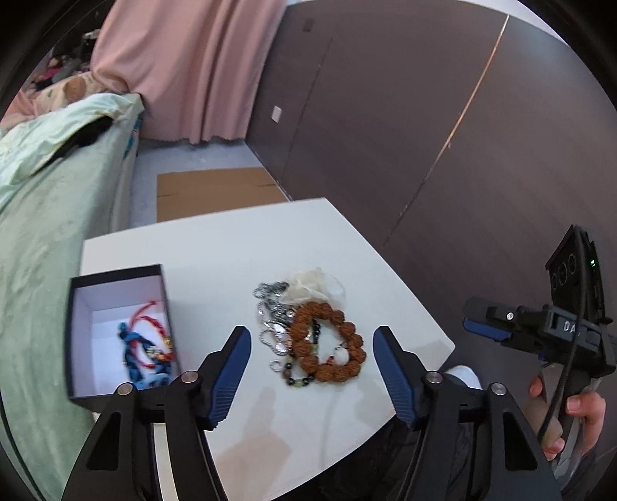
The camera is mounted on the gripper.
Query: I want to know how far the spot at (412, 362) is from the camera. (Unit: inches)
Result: 3.2in
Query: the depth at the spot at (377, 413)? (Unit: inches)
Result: 8.2in
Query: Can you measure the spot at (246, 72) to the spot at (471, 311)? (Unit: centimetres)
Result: 168.0cm
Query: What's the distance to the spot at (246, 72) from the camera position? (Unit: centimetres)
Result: 109.6cm
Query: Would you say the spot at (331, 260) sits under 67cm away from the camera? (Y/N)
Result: Y
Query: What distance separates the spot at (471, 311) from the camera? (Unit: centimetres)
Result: 14.9cm
